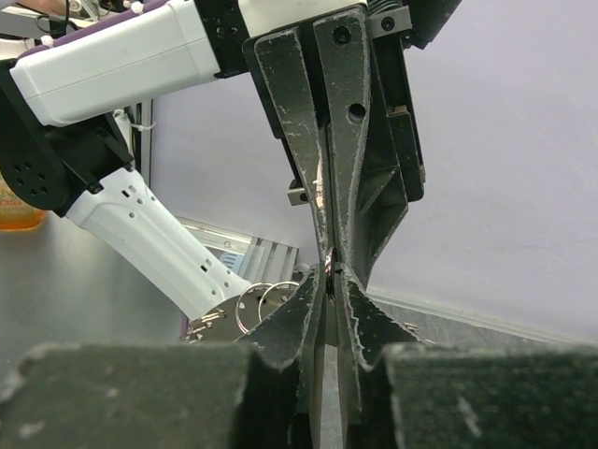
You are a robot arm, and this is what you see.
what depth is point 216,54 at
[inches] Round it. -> approx. 11in
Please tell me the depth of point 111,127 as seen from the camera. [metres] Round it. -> approx. 0.41m
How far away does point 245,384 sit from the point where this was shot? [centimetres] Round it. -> approx. 4cm
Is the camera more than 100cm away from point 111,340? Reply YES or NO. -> NO
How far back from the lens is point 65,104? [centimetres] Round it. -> approx. 34cm
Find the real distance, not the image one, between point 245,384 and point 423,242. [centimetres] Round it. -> approx. 73cm
